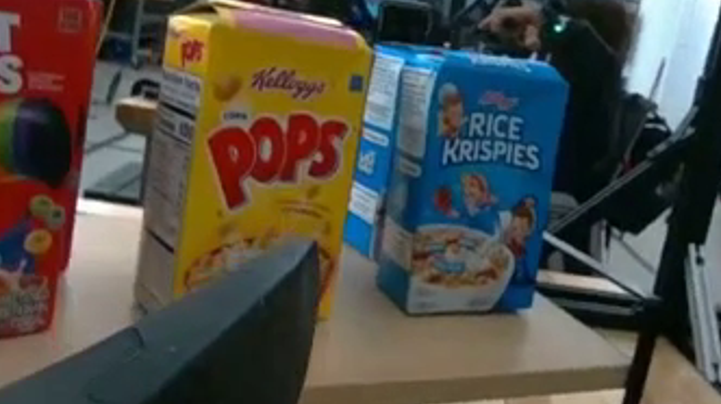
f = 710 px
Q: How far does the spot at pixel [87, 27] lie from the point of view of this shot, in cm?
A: About 25.4 cm.
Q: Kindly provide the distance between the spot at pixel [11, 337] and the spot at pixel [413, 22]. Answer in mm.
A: About 421 mm.
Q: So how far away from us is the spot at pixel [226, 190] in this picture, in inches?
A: About 10.9 in.
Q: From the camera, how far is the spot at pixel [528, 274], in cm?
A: About 35.7 cm.
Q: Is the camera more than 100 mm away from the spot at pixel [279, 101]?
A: Yep.
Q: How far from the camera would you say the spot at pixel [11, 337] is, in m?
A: About 0.272 m.
